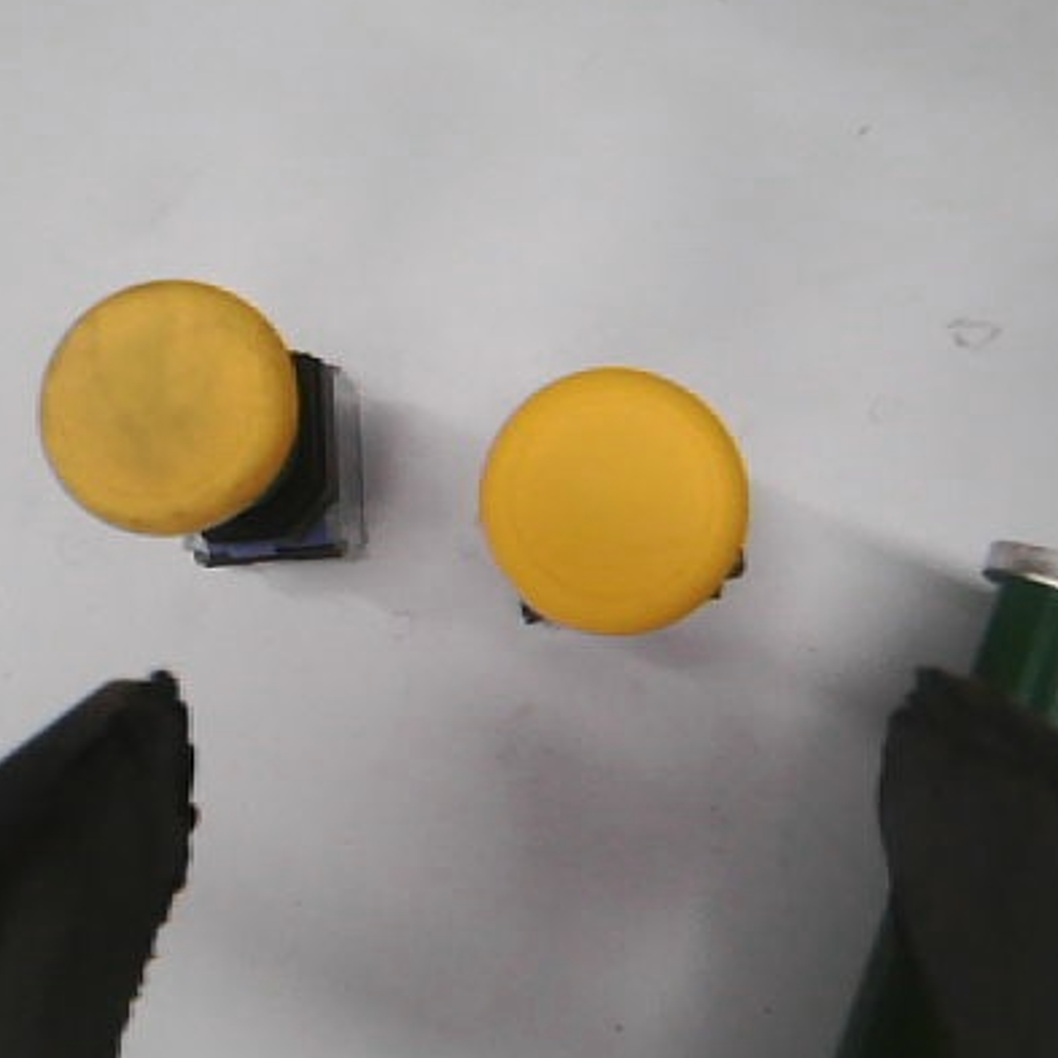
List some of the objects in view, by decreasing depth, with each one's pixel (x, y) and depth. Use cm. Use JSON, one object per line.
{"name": "orange round cap", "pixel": [170, 407], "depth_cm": 19.1}
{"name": "orange round cap", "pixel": [615, 502], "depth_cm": 18.6}

